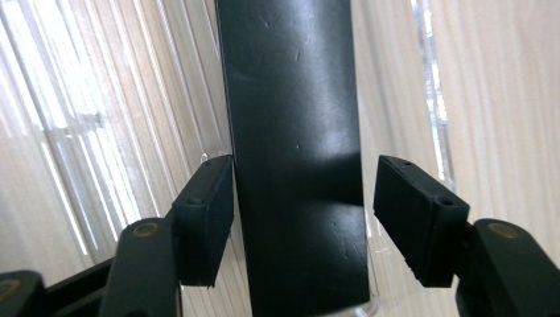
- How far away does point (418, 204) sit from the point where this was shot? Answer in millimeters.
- 78 millimeters.
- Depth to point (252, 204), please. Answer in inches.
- 3.8 inches.
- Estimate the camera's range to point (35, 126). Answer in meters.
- 0.136 meters.
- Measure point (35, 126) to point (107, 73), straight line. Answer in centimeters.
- 4.2 centimeters.
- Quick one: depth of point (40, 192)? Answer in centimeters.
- 13.9 centimeters.
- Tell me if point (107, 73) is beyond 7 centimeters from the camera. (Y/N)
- Y.
